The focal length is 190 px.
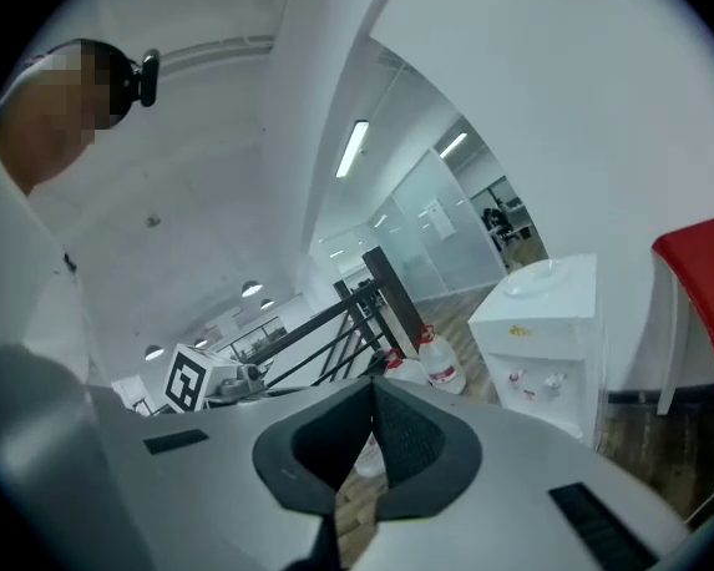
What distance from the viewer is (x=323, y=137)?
1.22 metres

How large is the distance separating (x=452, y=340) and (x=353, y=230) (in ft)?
11.19

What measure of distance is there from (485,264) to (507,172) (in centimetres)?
264.9

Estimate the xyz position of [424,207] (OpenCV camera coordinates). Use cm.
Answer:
(119.6, -140.9, 311.2)

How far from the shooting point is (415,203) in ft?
10.55

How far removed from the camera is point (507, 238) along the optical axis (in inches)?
156.75

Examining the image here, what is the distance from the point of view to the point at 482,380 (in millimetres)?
1134

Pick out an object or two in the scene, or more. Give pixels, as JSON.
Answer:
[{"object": "water dispenser", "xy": [545, 332]}]

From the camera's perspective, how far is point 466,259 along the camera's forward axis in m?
2.92

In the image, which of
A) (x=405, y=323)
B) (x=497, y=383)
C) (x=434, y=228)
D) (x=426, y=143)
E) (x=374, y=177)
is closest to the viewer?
(x=497, y=383)

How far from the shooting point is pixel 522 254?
2889mm

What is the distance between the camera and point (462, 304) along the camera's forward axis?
107.41 inches

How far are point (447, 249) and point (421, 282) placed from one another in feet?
3.60

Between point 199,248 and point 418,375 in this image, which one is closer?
point 418,375

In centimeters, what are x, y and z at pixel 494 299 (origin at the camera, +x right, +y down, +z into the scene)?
(36.4, 3.9, 42.8)

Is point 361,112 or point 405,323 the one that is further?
point 361,112

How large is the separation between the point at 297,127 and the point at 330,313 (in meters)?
1.68

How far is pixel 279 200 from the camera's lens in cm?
272.6
